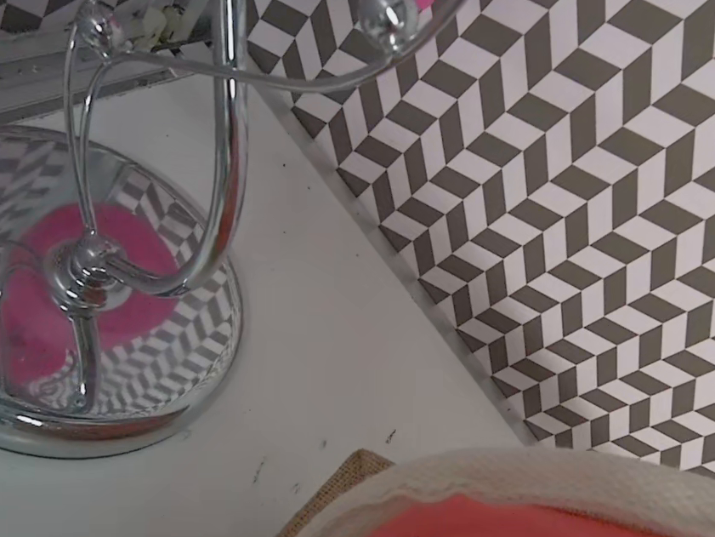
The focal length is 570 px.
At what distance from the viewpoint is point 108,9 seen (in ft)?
1.33

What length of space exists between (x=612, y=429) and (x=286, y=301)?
0.867 feet

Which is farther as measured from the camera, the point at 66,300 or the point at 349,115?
the point at 349,115

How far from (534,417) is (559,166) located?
0.20m

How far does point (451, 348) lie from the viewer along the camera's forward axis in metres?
0.46

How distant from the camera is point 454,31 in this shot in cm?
36.2

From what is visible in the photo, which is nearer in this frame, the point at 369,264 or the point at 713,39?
the point at 713,39

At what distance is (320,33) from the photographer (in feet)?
1.35

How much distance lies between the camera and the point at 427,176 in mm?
409

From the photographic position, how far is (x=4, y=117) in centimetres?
39.1

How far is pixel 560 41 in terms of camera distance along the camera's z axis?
12.99 inches

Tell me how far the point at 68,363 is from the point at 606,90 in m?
0.31

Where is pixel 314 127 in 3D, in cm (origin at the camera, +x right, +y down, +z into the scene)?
(-2.3, -9.0, 44.3)

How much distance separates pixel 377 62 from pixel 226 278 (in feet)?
0.51

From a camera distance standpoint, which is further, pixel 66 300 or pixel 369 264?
pixel 369 264

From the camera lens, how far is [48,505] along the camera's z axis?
0.28m

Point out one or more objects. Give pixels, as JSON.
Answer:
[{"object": "cream handle", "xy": [509, 498]}]

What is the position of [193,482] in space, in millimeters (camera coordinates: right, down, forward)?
(-85, 110, 320)
